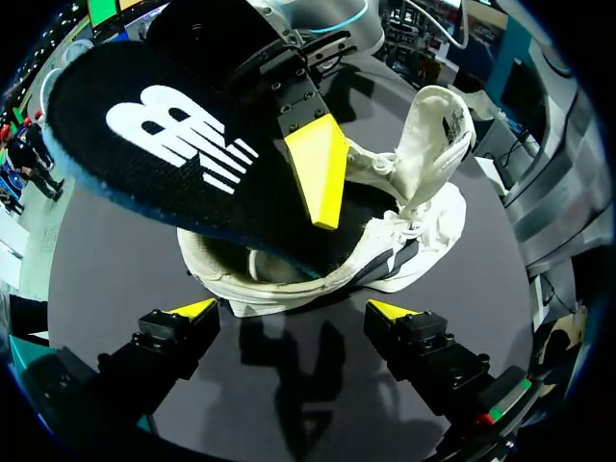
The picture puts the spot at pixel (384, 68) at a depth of 48.6 cm.
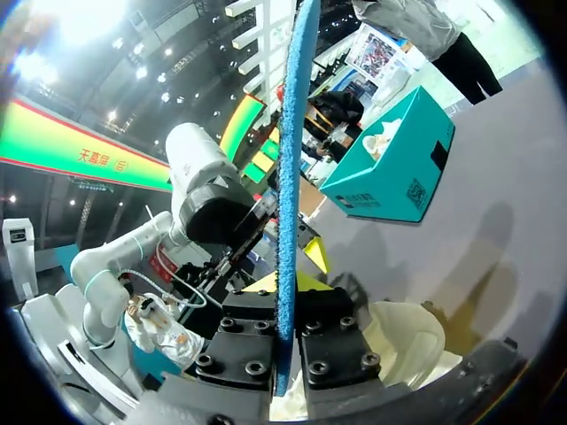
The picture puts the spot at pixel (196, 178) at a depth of 24.5 cm.
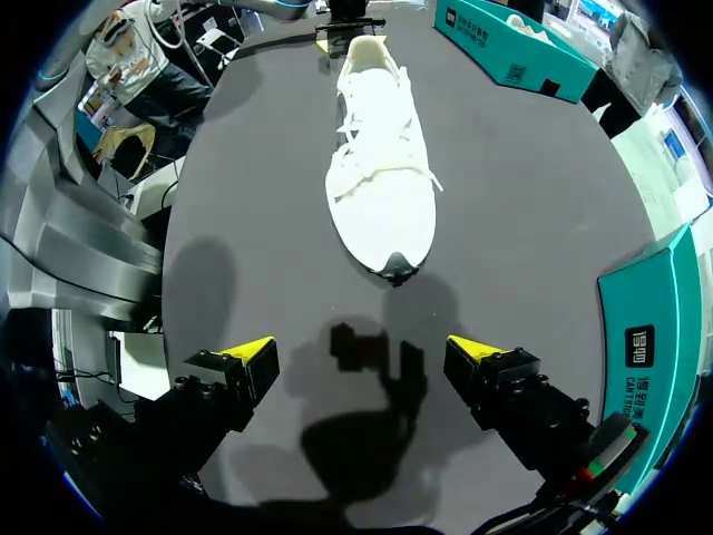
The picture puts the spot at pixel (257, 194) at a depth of 27.6 cm.
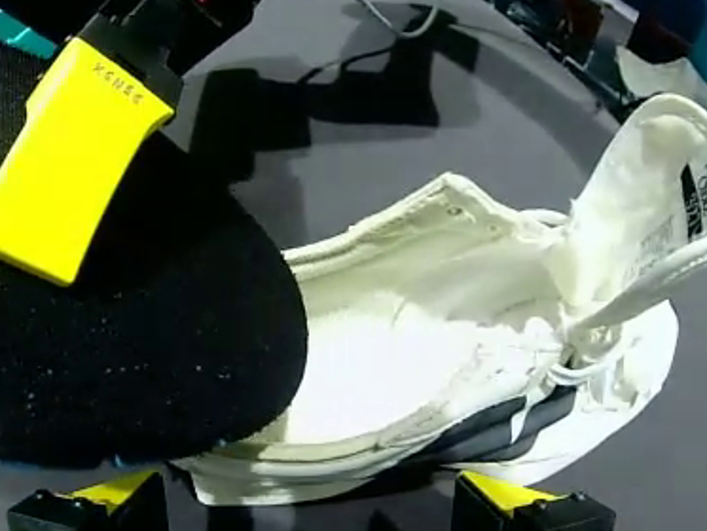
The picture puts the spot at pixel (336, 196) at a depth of 28.0 cm.
